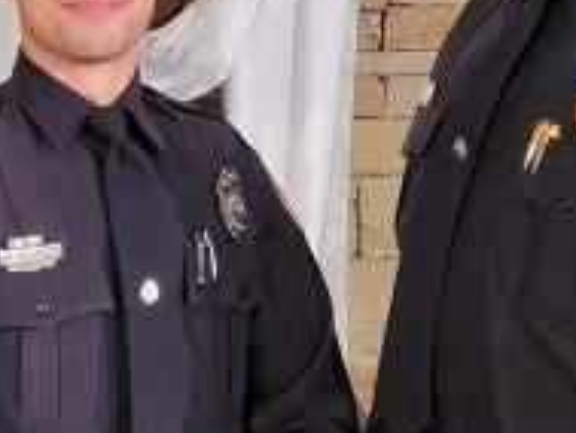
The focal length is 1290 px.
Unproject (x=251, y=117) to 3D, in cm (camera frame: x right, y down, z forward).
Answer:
(-10, -26, 342)

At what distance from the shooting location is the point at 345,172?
11.5ft

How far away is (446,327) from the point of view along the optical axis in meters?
1.92

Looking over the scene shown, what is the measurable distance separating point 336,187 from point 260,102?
31 centimetres

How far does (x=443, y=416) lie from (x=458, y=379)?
9 centimetres

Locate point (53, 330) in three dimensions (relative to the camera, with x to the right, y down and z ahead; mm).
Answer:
(-317, 154, 1719)

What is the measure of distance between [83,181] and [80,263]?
0.12 metres

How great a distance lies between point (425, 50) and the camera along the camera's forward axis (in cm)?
362

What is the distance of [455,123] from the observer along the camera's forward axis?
6.44 feet

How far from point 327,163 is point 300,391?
157 cm

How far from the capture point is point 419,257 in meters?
1.96

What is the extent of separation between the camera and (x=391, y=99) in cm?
363

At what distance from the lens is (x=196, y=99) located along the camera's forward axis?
11.4 feet

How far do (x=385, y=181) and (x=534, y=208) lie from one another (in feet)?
6.24

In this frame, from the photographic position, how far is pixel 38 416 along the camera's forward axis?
1.71m

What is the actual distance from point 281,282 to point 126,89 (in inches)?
14.9

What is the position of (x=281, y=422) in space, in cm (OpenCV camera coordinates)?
(-1, 31, 196)

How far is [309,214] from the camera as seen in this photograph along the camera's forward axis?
3.46 metres
